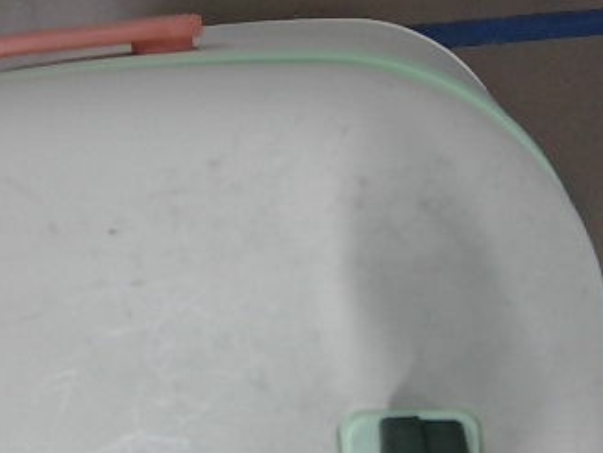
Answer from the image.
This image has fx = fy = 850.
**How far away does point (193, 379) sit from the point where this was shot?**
Point (193, 379) is at a depth of 0.179 m.

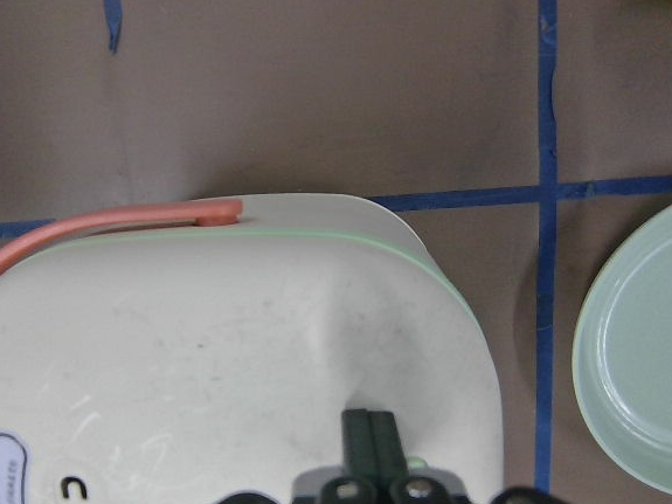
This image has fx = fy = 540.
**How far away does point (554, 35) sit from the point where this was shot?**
Point (554, 35) is at a depth of 0.292 m.

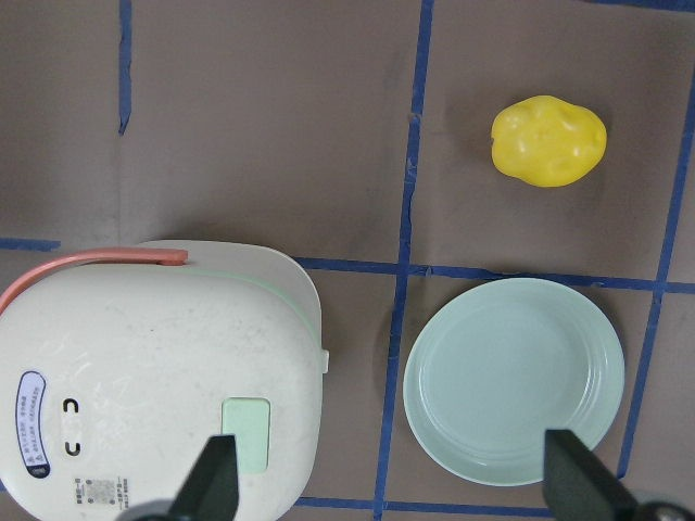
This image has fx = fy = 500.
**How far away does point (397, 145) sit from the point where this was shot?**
Point (397, 145) is at a depth of 0.428 m.

